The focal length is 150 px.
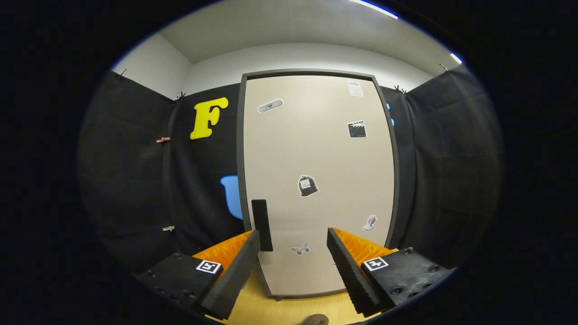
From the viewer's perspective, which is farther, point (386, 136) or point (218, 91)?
point (218, 91)

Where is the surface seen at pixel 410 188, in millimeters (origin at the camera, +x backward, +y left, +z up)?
(-831, -863, -165)

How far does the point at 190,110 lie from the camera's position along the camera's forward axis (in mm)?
793

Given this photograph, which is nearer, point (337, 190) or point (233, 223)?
point (337, 190)

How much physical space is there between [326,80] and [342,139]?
7.41 inches

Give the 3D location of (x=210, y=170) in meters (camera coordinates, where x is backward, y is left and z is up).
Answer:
(-0.796, 0.500, -0.017)

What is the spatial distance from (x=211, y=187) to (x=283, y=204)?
2.267 feet

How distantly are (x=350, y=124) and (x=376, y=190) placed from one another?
18.3 cm

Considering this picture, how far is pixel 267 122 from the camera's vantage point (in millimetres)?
303

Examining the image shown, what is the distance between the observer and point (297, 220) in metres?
0.301

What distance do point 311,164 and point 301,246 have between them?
218mm

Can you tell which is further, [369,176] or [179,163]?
[179,163]

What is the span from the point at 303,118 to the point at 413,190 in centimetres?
103.2

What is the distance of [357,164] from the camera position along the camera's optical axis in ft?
0.985

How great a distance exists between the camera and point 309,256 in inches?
11.84

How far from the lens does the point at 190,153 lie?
0.796 meters

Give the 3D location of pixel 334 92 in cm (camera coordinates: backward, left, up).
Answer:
(-30.5, -10.1, 21.0)

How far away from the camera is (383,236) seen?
11.77 inches

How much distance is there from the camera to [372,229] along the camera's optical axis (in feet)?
0.981

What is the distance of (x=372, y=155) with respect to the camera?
0.983ft

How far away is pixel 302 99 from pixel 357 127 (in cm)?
14.5
